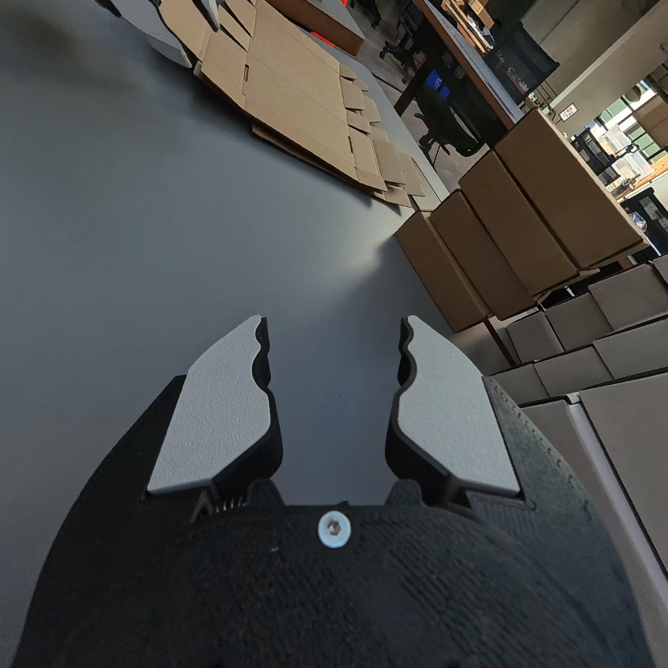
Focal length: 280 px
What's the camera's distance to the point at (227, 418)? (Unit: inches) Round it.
approximately 3 in
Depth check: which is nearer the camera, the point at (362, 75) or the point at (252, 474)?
the point at (252, 474)
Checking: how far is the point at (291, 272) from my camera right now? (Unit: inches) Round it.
approximately 9 in
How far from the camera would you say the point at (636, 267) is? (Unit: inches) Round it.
approximately 12 in
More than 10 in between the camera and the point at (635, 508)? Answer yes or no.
no
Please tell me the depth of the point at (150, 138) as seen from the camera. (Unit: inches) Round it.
approximately 9 in
